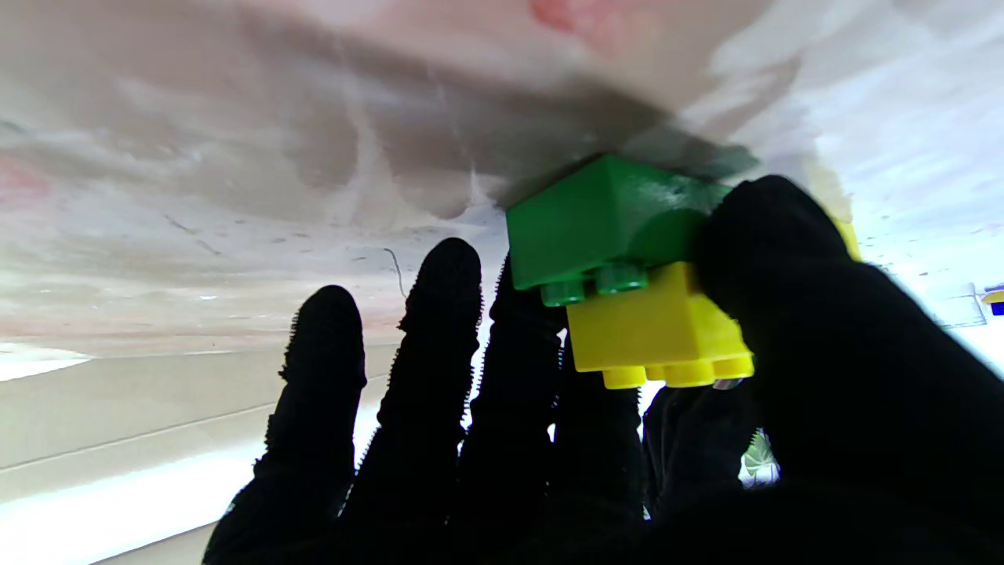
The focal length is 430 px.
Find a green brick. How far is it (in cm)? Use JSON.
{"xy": [608, 226], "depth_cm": 7.4}
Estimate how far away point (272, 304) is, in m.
0.197
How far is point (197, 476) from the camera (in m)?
0.348
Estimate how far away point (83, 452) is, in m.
0.314
